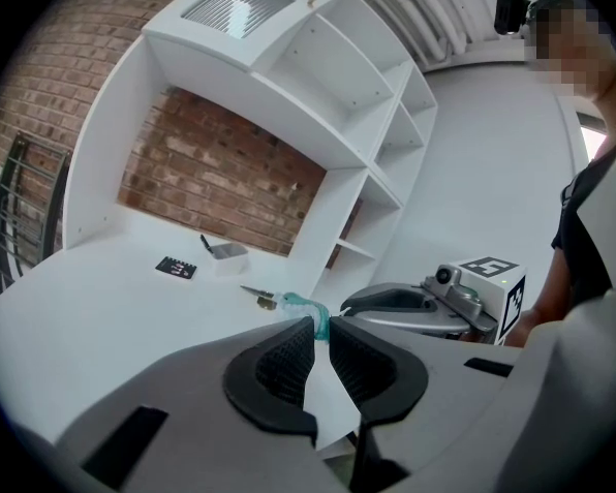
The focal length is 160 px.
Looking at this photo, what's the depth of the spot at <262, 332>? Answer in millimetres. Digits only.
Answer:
83
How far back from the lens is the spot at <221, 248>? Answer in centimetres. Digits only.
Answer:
50.8
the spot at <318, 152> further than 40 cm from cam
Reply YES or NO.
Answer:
YES
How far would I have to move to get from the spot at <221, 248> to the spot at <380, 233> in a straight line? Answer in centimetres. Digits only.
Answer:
63.8
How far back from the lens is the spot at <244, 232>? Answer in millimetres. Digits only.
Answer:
649
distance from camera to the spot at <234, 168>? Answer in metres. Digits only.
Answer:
0.538
